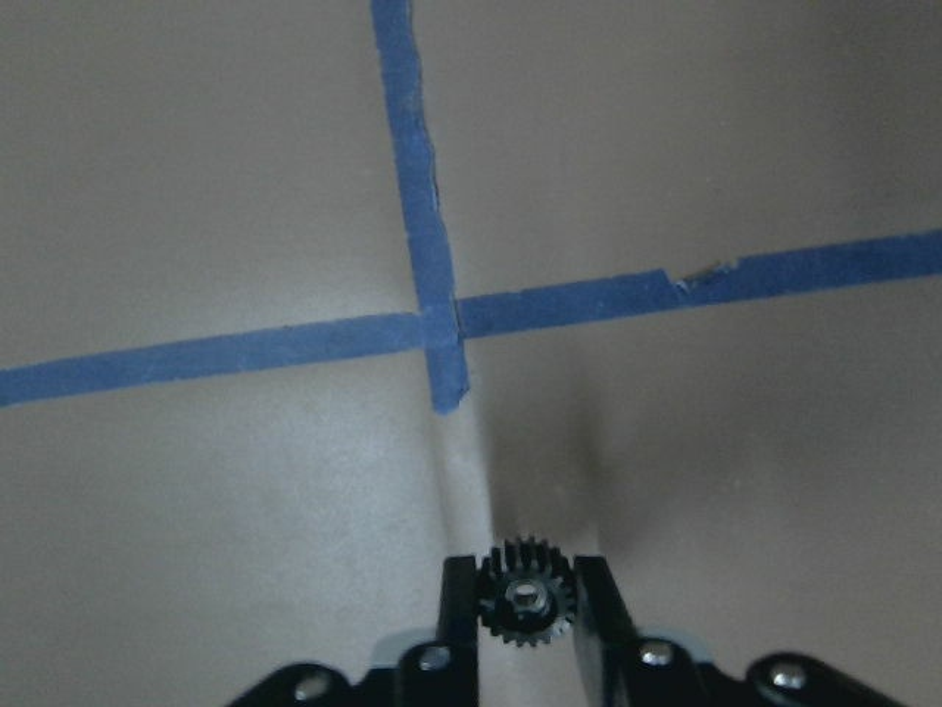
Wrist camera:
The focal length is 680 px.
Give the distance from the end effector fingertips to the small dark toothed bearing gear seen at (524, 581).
0.7 in.
